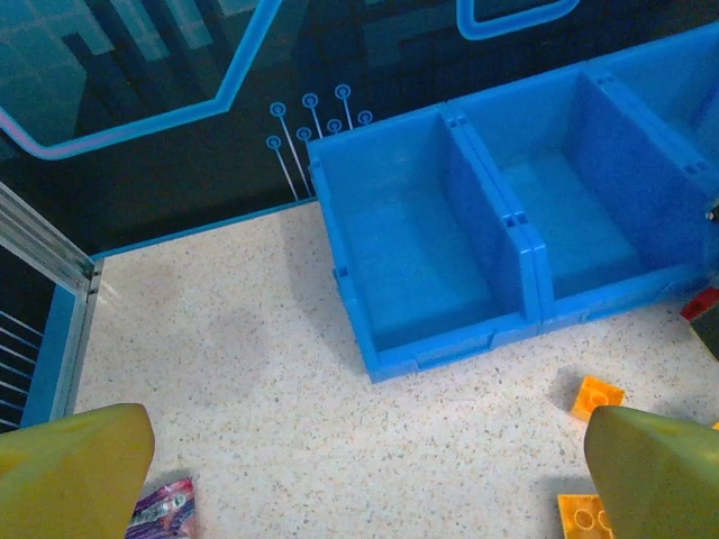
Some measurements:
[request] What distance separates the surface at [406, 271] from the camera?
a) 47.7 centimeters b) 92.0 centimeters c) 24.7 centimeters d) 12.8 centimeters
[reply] a) 47.7 centimeters
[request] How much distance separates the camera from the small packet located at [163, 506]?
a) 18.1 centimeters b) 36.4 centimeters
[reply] b) 36.4 centimeters
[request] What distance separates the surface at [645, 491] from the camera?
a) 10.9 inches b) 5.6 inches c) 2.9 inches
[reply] c) 2.9 inches
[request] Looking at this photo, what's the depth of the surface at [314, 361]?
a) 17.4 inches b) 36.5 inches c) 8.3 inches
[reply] a) 17.4 inches
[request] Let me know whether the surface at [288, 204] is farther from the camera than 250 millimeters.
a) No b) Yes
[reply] b) Yes
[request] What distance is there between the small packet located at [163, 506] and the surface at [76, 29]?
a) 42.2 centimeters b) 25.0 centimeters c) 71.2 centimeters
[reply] a) 42.2 centimeters
